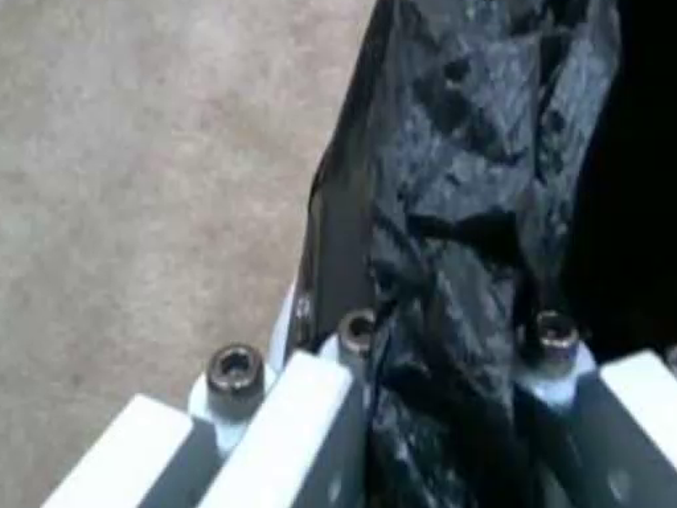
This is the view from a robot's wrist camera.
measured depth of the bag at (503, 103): 11 cm.
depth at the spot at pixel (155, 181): 58 cm.
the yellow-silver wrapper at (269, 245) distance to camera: Yellow-silver wrapper not visible.
